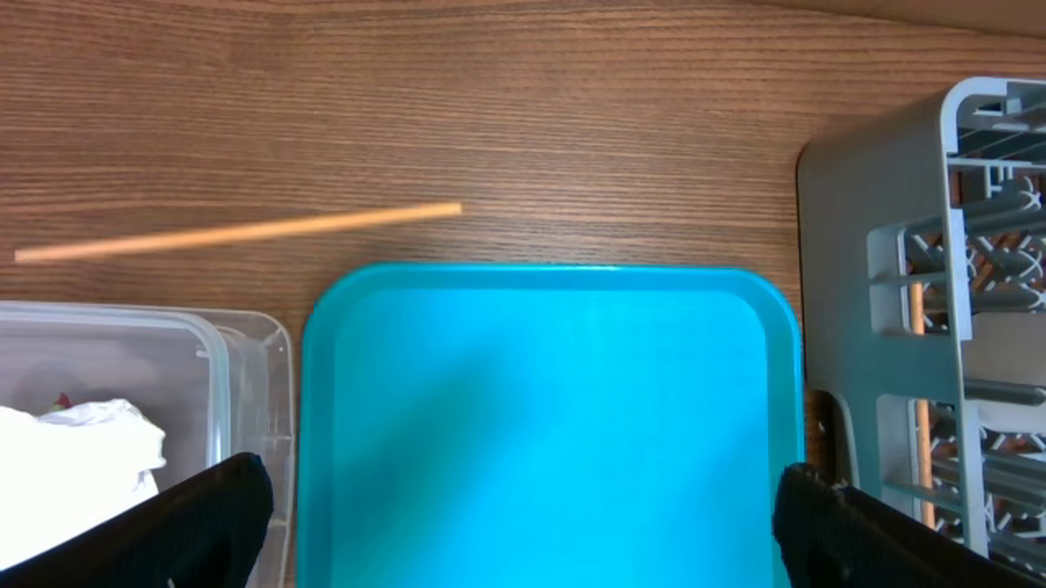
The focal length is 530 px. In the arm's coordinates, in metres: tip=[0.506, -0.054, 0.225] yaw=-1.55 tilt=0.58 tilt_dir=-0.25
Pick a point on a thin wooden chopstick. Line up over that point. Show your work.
Thin wooden chopstick: at (160, 242)
Where the gripper would land: (455, 387)
Error right in the image ~ -0.167 m
Error up in the image ~ 0.080 m
Image right, in the arm's axes = (cos(yaw), sin(yaw)) = (cos(-1.55), sin(-1.55)) = (0.021, -1.000)
Image up, in the arm's axes = (-sin(yaw), cos(yaw)) = (1.000, 0.021)
Move = error right * image right + error up * image up = -0.167 * (0.021, -1.000) + 0.080 * (1.000, 0.021) = (0.076, 0.169) m
Target = tip + move = (0.506, -0.054) + (0.076, 0.169) = (0.582, 0.115) m
Length of the move = sqrt(0.076**2 + 0.169**2) = 0.185 m
Lined up before moving (within 0.02 m)? 0.185 >= 0.02, so no
